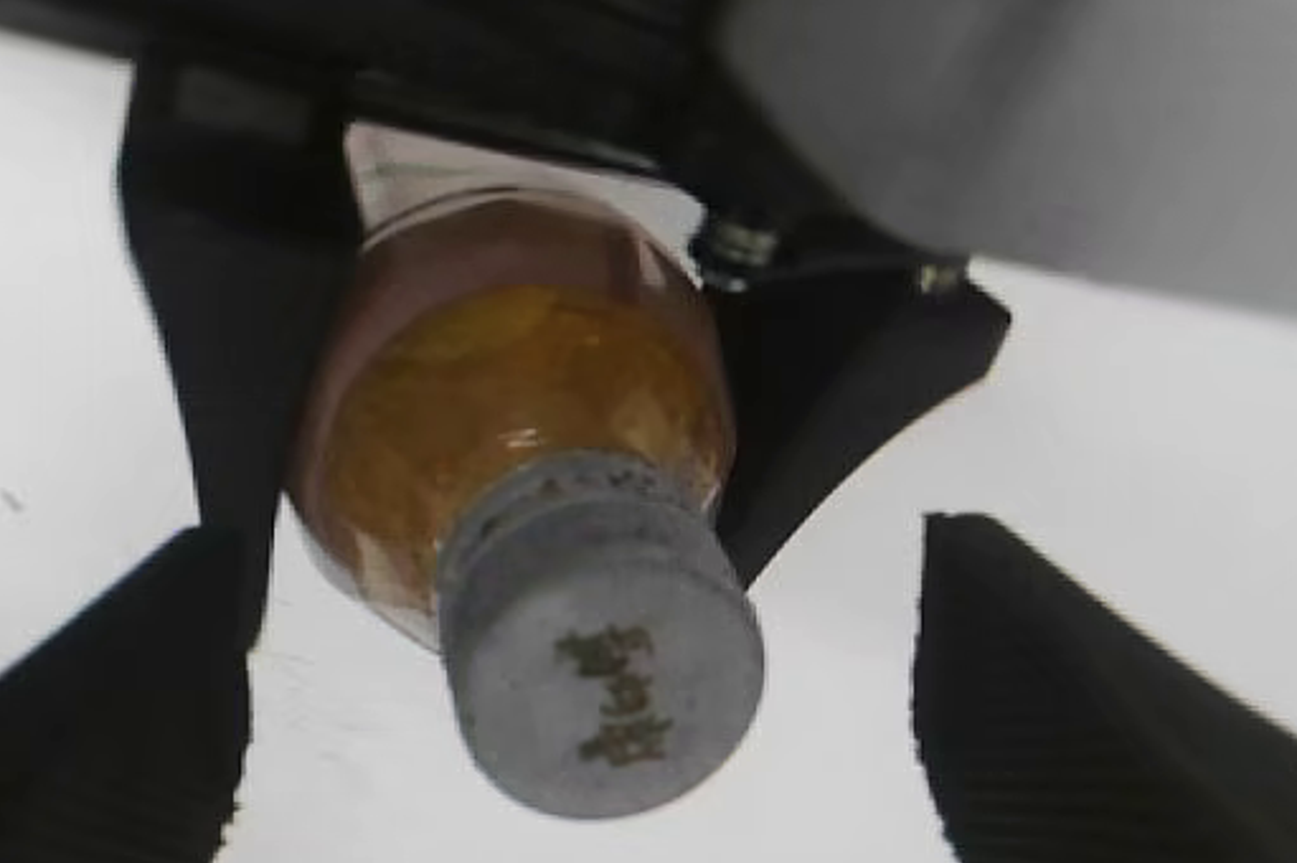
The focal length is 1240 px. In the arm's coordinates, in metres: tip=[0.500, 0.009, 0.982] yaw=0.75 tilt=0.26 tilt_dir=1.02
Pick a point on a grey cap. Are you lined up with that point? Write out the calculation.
Grey cap: pixel (602, 640)
Spot straight below the gripper: (593, 620)
Gap right in the picture: about -0.002 m
Gap up in the picture: about 0.003 m
Picture right, in the arm's axes = (cos(yaw), sin(yaw)) = (cos(0.75), sin(0.75)) = (0.732, 0.682)
Picture up, in the arm's axes = (-sin(yaw), cos(yaw)) = (-0.682, 0.732)
Move = gap right * picture right + gap up * picture up = -0.002 * (0.732, 0.682) + 0.003 * (-0.682, 0.732) = (-0.004, 0.001) m
New position = tip + move = (0.500, 0.009) + (-0.004, 0.001) = (0.496, 0.010) m
Length of the move = sqrt((-0.004)^2 + 0.001^2) = 0.004 m
Lined up (within 0.02 m)? 0.004 < 0.02, so yes
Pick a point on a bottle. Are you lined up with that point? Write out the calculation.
Bottle: pixel (516, 450)
Spot straight below the gripper: (593, 620)
Gap right in the picture: about -0.003 m
Gap up in the picture: about 0.010 m
Picture right, in the arm's axes = (cos(yaw), sin(yaw)) = (cos(0.75), sin(0.75)) = (0.732, 0.682)
Picture up, in the arm's axes = (-sin(yaw), cos(yaw)) = (-0.682, 0.732)
Move = gap right * picture right + gap up * picture up = -0.003 * (0.732, 0.682) + 0.010 * (-0.682, 0.732) = (-0.009, 0.005) m
New position = tip + move = (0.500, 0.009) + (-0.009, 0.005) = (0.491, 0.014) m
Length of the move = sqrt((-0.009)^2 + 0.005^2) = 0.010 m
Lined up (within 0.02 m)? 0.010 < 0.02, so yes
